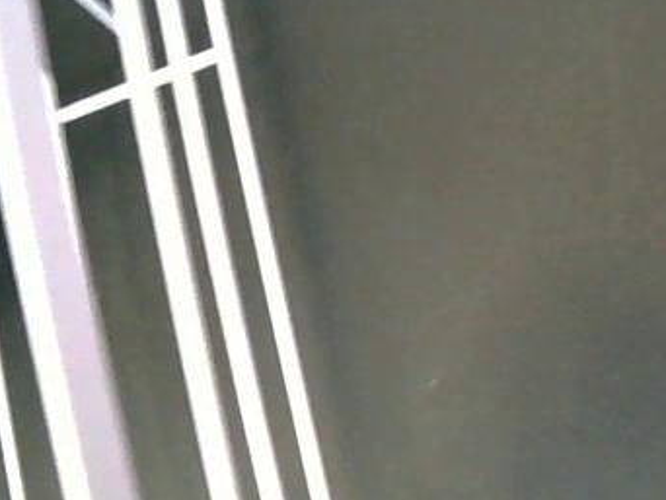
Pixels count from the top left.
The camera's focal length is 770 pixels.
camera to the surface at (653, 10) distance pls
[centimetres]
Looks like 18.0 cm.
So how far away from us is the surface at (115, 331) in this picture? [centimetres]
22.6 cm, roughly.
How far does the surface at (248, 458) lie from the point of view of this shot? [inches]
8.1 in or so.
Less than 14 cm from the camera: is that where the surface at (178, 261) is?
No.
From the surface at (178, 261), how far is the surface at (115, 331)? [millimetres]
About 28 mm, straight-line.
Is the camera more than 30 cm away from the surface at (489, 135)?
No.
